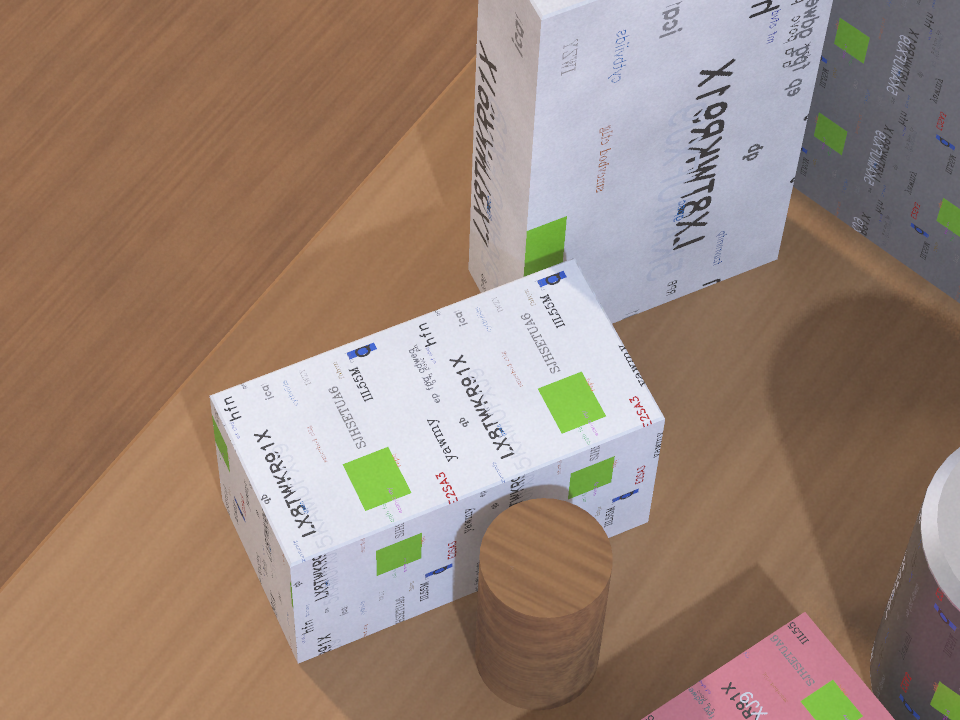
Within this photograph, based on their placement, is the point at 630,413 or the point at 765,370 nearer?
the point at 630,413

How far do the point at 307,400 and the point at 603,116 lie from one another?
0.414ft

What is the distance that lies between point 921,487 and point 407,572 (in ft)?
0.60

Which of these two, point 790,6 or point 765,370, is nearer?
point 790,6

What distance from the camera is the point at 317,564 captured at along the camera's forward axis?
0.83 m

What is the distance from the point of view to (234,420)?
85.0cm

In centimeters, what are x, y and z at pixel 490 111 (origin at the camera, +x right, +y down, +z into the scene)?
(0.3, -7.8, 86.4)

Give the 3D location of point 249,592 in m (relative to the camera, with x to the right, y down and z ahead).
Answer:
(-0.075, 0.076, 0.899)

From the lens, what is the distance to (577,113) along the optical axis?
0.83 meters

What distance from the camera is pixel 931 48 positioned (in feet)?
2.87

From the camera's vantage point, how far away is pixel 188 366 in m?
1.70

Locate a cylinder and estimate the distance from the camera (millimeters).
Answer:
(541, 603), 823 millimeters

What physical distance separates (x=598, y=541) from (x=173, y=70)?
1036mm

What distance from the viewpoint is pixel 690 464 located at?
0.93 m

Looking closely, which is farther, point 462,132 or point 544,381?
point 462,132

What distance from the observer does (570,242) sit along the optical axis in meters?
0.89

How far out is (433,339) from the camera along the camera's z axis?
34.10 inches

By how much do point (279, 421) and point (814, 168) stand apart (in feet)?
0.76
